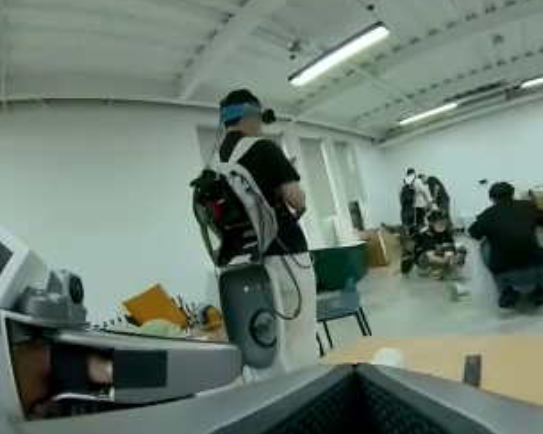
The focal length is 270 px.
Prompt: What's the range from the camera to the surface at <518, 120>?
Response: ~331 centimeters

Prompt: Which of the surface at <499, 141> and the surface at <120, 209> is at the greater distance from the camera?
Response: the surface at <499, 141>

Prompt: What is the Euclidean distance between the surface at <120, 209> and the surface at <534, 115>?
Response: ~624 centimeters

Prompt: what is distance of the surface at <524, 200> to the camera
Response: ~148 centimeters

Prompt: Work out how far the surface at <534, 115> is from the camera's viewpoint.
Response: ~308 centimeters

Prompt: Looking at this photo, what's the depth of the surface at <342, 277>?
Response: ~348 centimeters

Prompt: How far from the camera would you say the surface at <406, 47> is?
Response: ~272 centimeters

